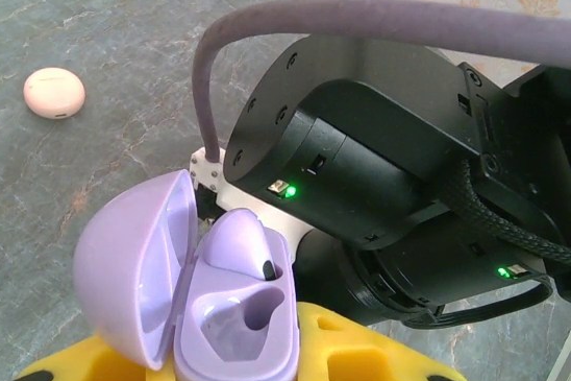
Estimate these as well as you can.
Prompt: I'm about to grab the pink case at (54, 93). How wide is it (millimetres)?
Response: 49 millimetres

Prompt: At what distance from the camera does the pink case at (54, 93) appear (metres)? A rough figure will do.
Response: 0.35 metres

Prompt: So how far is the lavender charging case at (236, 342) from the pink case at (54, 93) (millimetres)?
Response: 333 millimetres

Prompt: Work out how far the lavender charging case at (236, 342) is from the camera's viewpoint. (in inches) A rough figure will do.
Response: 3 inches

